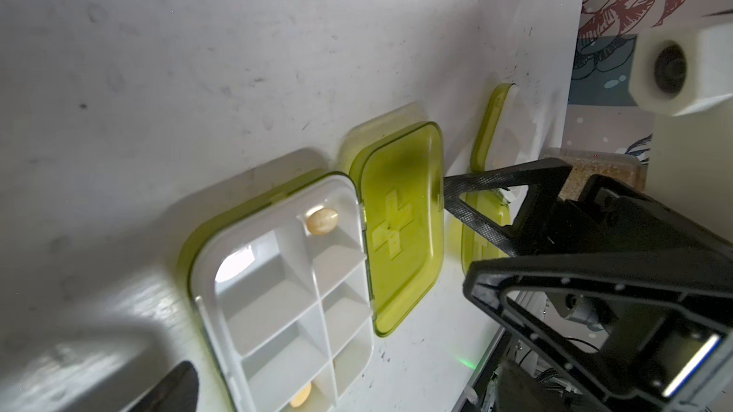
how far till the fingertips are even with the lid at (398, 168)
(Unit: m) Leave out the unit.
0.090
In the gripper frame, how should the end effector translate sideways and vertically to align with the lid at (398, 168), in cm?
2.8 right and 2.5 up
